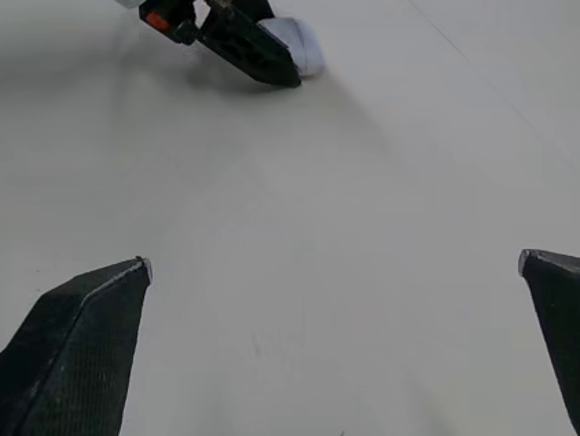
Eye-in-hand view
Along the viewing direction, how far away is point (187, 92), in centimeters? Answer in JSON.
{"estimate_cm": 34.1}
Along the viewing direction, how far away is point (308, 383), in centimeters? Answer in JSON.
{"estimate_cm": 22.4}
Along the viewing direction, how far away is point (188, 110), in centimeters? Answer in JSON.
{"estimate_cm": 33.1}
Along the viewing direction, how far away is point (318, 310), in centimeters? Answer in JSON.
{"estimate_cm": 24.7}
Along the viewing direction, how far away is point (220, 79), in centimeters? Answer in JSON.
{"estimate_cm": 35.3}
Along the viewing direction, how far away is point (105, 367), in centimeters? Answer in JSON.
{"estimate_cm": 7.9}
